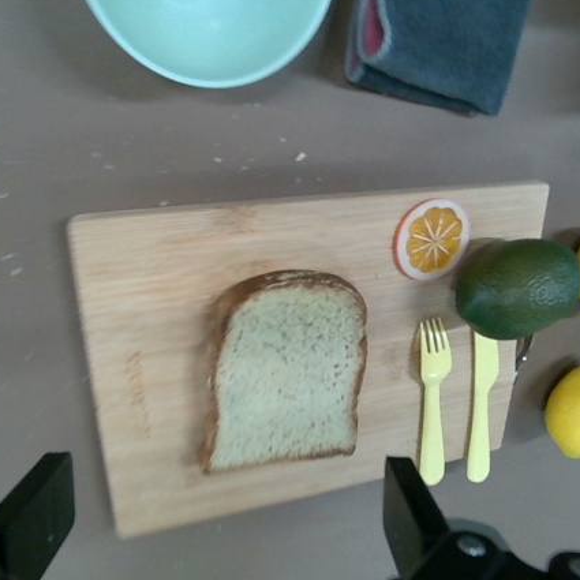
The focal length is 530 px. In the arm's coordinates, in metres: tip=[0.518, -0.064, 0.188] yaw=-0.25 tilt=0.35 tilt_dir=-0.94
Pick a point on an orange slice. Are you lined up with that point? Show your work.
Orange slice: at (430, 246)
Going straight down, the gripper lands at: (168, 283)
Error right in the image ≈ 0.178 m
Error up in the image ≈ 0.009 m
Image right, in the arm's axes = (cos(yaw), sin(yaw)) = (cos(-0.25), sin(-0.25)) = (0.969, -0.247)
Image up, in the arm's axes = (-sin(yaw), cos(yaw)) = (0.247, 0.969)
Move = error right * image right + error up * image up = 0.178 * (0.969, -0.247) + 0.009 * (0.247, 0.969) = (0.175, -0.035) m
Target = tip + move = (0.518, -0.064) + (0.175, -0.035) = (0.693, -0.099) m
Length of the move = sqrt(0.175^2 + (-0.035)^2) = 0.178 m
Lined up (within 0.02 m)? 0.178 >= 0.02, so no
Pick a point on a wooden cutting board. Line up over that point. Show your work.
Wooden cutting board: at (153, 266)
Going straight down, the gripper lands at: (168, 283)
Error right in the image ≈ -0.007 m
Error up in the image ≈ 0.012 m
Image right, in the arm's axes = (cos(yaw), sin(yaw)) = (cos(-0.25), sin(-0.25)) = (0.969, -0.247)
Image up, in the arm's axes = (-sin(yaw), cos(yaw)) = (0.247, 0.969)
Move = error right * image right + error up * image up = -0.007 * (0.969, -0.247) + 0.012 * (0.247, 0.969) = (-0.004, 0.013) m
Target = tip + move = (0.518, -0.064) + (-0.004, 0.013) = (0.514, -0.051) m
Length of the move = sqrt((-0.004)^2 + 0.013^2) = 0.014 m
Lined up to begin with (within 0.02 m)? 0.014 < 0.02, so yes
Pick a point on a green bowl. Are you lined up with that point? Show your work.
Green bowl: at (208, 15)
Going straight down, the gripper lands at: (168, 283)
Error right in the image ≈ 0.030 m
Error up in the image ≈ 0.148 m
Image right, in the arm's axes = (cos(yaw), sin(yaw)) = (cos(-0.25), sin(-0.25)) = (0.969, -0.247)
Image up, in the arm's axes = (-sin(yaw), cos(yaw)) = (0.247, 0.969)
Move = error right * image right + error up * image up = 0.030 * (0.969, -0.247) + 0.148 * (0.247, 0.969) = (0.066, 0.136) m
Target = tip + move = (0.518, -0.064) + (0.066, 0.136) = (0.584, 0.072) m
Length of the move = sqrt(0.066^2 + 0.136^2) = 0.151 m
Lined up (within 0.02 m)? 0.151 >= 0.02, so no
